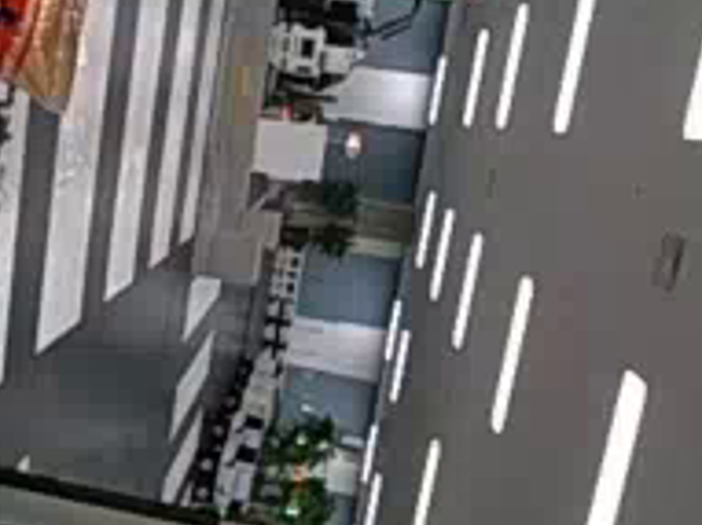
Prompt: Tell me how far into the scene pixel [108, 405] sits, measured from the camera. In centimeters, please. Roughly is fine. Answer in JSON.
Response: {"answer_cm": 450}

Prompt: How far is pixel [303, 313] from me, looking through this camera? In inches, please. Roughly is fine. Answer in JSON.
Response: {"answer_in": 585}

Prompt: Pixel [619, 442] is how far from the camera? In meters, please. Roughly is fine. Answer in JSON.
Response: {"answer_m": 4.30}

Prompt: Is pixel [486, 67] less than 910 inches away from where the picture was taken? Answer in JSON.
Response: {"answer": true}

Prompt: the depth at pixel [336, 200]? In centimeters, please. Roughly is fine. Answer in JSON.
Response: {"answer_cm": 1449}

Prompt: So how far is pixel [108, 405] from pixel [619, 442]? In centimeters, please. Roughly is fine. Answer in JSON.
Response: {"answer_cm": 271}

